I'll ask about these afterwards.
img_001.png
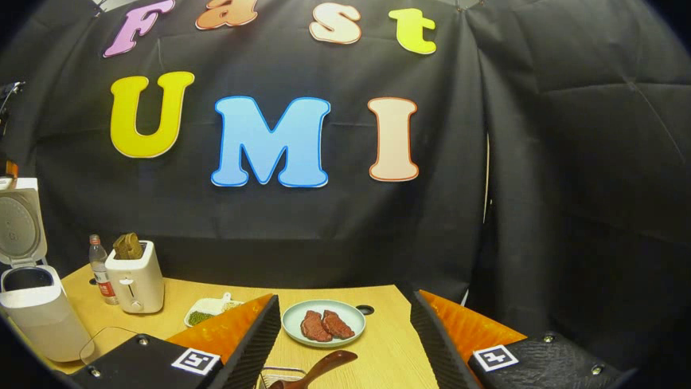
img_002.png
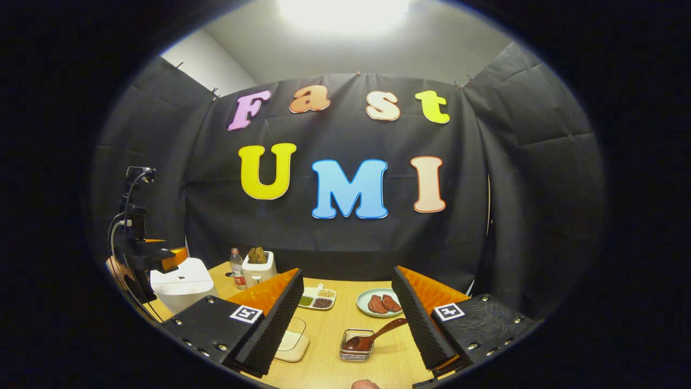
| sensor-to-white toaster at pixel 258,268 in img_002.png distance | 52.8 cm. |
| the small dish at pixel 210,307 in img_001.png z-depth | 52.7 cm. |
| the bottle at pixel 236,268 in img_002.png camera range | 53.1 cm. |
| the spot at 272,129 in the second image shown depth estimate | 83.1 cm. |
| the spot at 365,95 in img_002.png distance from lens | 85.2 cm. |
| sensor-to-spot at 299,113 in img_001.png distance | 72.4 cm. |
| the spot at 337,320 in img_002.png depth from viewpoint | 44.1 cm. |
